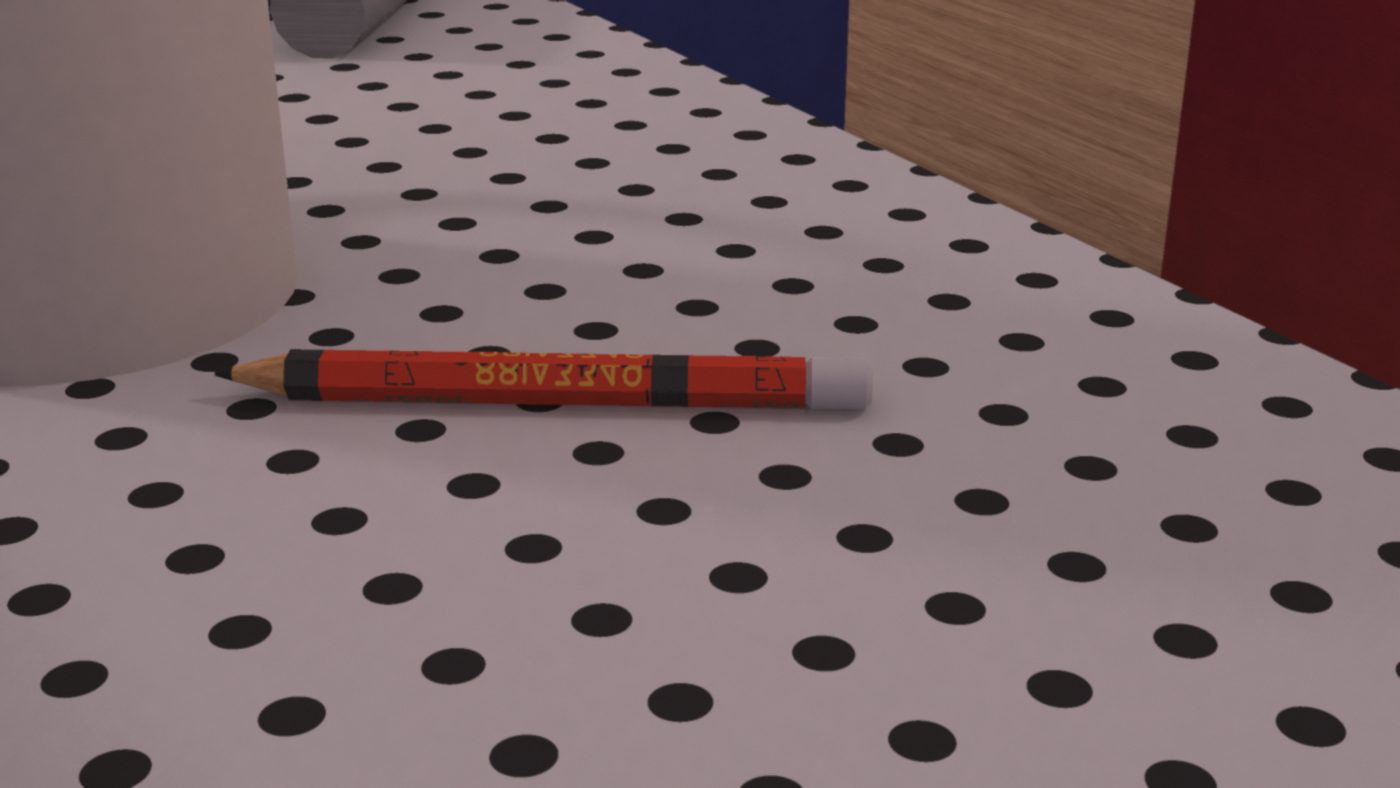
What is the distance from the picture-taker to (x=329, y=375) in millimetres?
291

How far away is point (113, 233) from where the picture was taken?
0.966 ft

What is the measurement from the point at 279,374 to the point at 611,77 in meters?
0.204

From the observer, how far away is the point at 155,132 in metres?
0.293

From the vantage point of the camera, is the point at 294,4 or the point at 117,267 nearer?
the point at 117,267

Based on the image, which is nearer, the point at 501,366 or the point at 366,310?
the point at 501,366

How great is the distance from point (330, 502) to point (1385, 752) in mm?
150

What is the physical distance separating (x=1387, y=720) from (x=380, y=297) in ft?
0.647

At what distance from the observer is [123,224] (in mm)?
295

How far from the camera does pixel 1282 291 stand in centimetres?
209.8

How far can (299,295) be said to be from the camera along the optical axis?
0.337 m

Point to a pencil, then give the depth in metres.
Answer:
[562,379], 0.290 metres

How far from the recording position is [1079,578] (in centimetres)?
24.5

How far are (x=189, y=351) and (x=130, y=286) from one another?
1.7 centimetres

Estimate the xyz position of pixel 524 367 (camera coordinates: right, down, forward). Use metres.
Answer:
(-0.029, -0.004, 0.290)

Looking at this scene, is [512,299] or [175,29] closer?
[175,29]

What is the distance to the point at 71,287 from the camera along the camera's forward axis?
0.295 meters

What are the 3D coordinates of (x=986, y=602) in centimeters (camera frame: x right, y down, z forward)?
(3.9, 2.8, 24.0)
